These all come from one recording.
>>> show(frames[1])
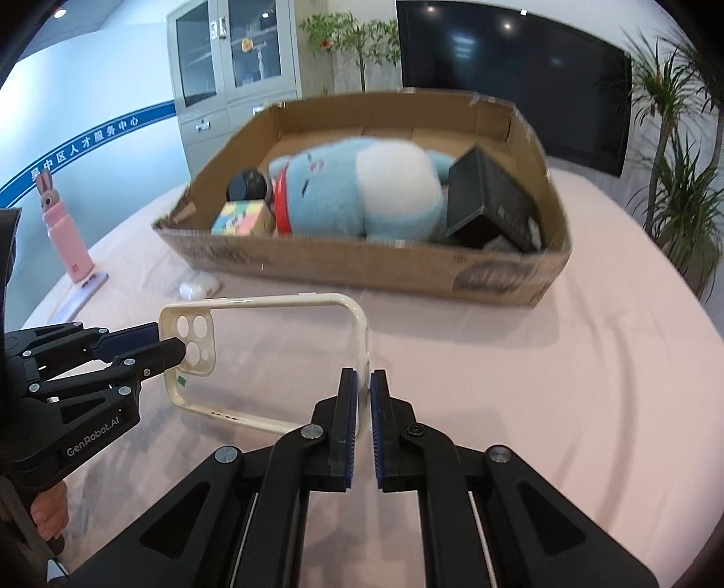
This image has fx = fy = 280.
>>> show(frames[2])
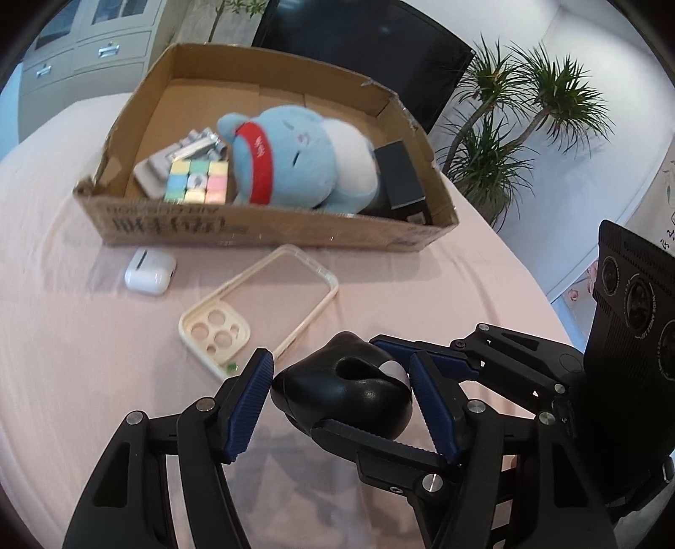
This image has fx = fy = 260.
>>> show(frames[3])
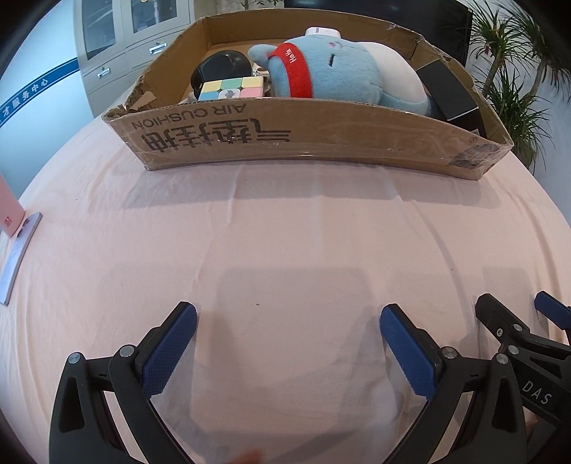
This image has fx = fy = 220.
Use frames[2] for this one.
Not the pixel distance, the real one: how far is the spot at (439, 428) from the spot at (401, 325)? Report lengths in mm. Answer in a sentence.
The actual distance between the spot at (439, 428) and the spot at (401, 325) is close to 198 mm.
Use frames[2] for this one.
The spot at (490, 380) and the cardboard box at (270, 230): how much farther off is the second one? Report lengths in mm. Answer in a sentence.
Along the optical axis, the cardboard box at (270, 230) is offset behind the spot at (490, 380) by 116 mm.
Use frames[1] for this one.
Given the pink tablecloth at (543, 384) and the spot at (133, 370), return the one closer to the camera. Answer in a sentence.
Of the pink tablecloth at (543, 384) and the spot at (133, 370), the one in front from the camera's view is the spot at (133, 370).
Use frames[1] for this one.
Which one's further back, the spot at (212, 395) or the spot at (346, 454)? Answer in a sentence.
Measured from the camera, the farther of the spot at (212, 395) and the spot at (346, 454) is the spot at (212, 395).
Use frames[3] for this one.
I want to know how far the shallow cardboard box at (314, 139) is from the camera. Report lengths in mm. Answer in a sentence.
The z-distance from the camera to the shallow cardboard box at (314, 139) is 133 mm.
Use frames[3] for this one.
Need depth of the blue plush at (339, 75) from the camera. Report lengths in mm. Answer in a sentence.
The picture puts the blue plush at (339, 75) at a depth of 109 mm.
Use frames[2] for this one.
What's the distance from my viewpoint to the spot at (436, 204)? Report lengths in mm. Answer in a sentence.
From the lens, the spot at (436, 204) is about 356 mm away.
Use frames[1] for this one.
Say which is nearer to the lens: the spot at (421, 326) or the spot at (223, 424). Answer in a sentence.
In the depth comparison of the spot at (421, 326) and the spot at (223, 424), the closer one is the spot at (223, 424).
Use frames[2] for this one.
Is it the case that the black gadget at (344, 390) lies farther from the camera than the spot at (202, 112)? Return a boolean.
false
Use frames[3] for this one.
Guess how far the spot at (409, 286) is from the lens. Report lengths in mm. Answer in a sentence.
The range from the camera to the spot at (409, 286) is 98 mm.
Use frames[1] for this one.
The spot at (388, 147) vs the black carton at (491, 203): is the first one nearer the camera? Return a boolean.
false
